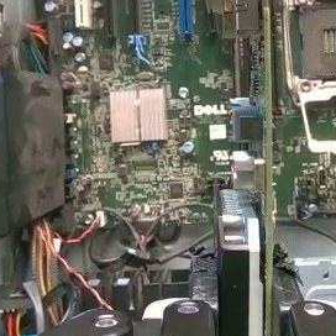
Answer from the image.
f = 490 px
Out of pixel (x=10, y=225) and the broad printed motherboard at (x=157, y=55), the one further from the camera is the broad printed motherboard at (x=157, y=55).
Looking at pixel (x=68, y=278) and pixel (x=213, y=87), the camera sits closer to pixel (x=68, y=278).
Straight-line distance, pixel (x=213, y=87) to the broad printed motherboard at (x=157, y=55): 0.052 m.
The distance between the lens and pixel (x=287, y=58) is 0.375 m.
A straight line from pixel (x=153, y=104) to pixel (x=68, y=278) would be 0.145 m long.
The distance between the lens and pixel (x=199, y=76) is 0.388 m.
The depth of pixel (x=143, y=19) is 0.388 m.
